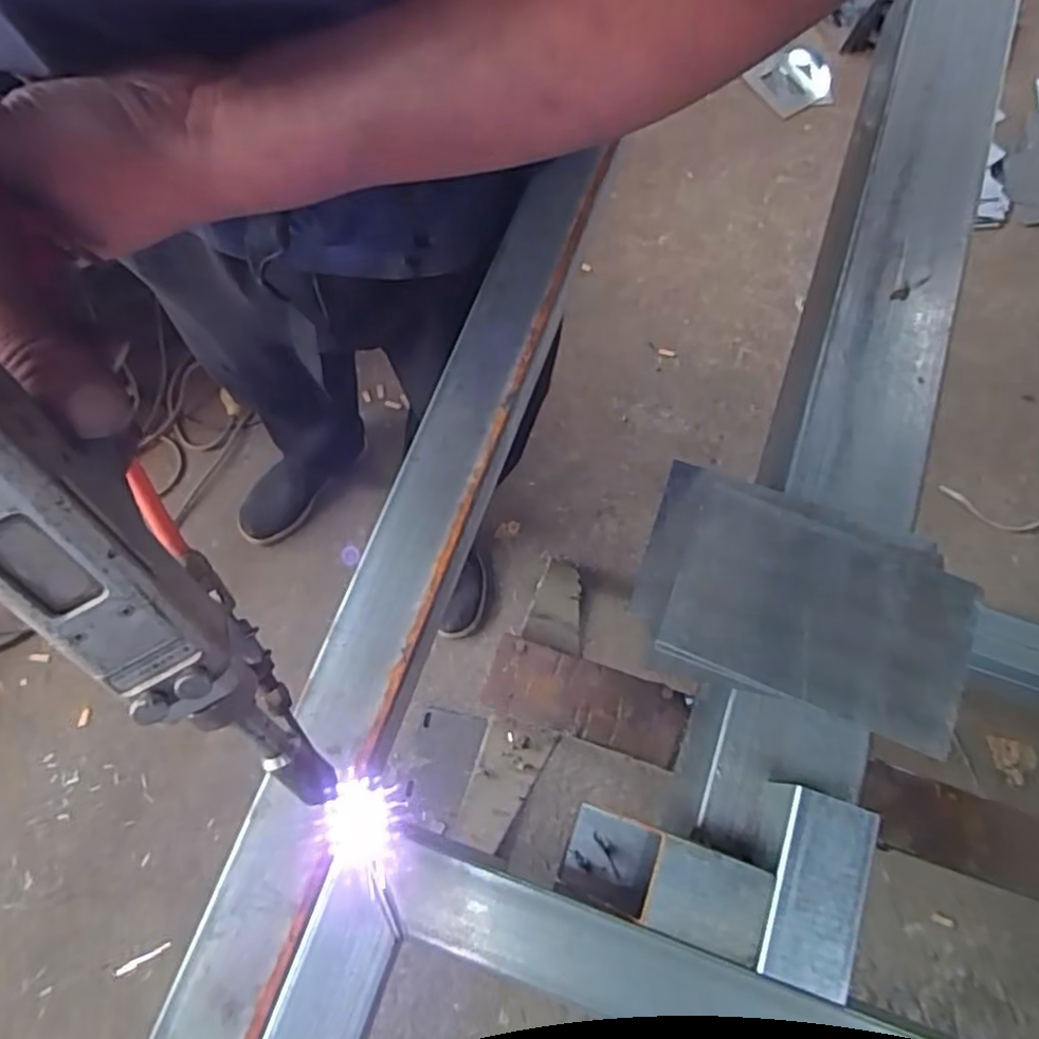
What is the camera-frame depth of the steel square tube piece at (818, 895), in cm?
33.5
